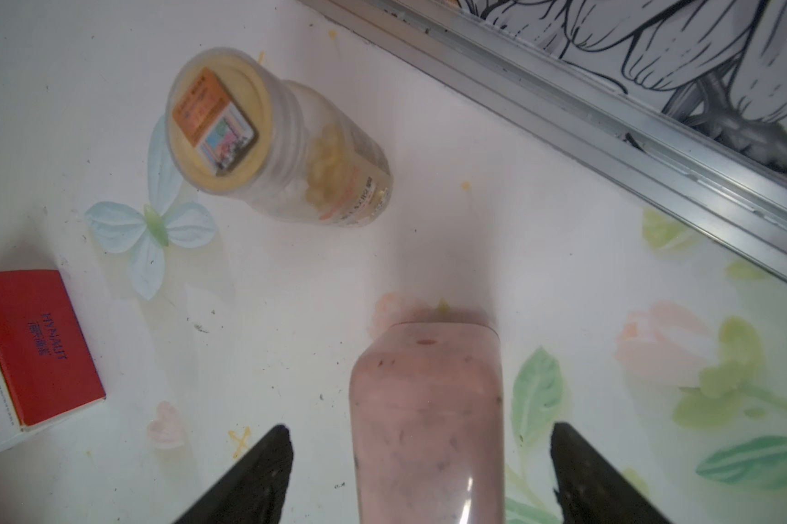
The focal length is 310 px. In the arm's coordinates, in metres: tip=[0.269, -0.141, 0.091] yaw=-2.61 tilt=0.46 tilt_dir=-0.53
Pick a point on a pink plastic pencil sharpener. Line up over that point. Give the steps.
Pink plastic pencil sharpener: at (426, 403)
Spot straight below the gripper: (425, 428)
Offset right in the picture ≈ 0.000 m
Offset up in the picture ≈ 0.008 m
Picture right, in the arm's axes = (cos(yaw), sin(yaw)) = (cos(-2.61), sin(-2.61)) = (-0.862, -0.507)
Picture up, in the arm's axes = (-sin(yaw), cos(yaw)) = (0.507, -0.862)
Move = offset right × picture right + offset up × picture up = 0.000 × (-0.862, -0.507) + 0.008 × (0.507, -0.862) = (0.004, -0.007) m
New position = tip + move = (0.269, -0.141) + (0.004, -0.007) = (0.273, -0.148) m
Length of the move = √(0.004² + (-0.007)²) = 0.008 m
Lined up before the move (within 0.02 m)? 0.008 < 0.02, so yes
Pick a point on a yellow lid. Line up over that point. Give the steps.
Yellow lid: at (273, 140)
Spot straight below the gripper: (425, 428)
Offset right in the picture ≈ -0.044 m
Offset up in the picture ≈ 0.084 m
Picture right, in the arm's axes = (cos(yaw), sin(yaw)) = (cos(-2.61), sin(-2.61)) = (-0.862, -0.507)
Picture up, in the arm's axes = (-sin(yaw), cos(yaw)) = (0.507, -0.862)
Move = offset right × picture right + offset up × picture up = -0.044 × (-0.862, -0.507) + 0.084 × (0.507, -0.862) = (0.081, -0.050) m
New position = tip + move = (0.269, -0.141) + (0.081, -0.050) = (0.350, -0.191) m
Length of the move = √(0.081² + (-0.050)²) = 0.095 m
Lined up before the move (within 0.02 m)? 0.095 ≥ 0.02, so no
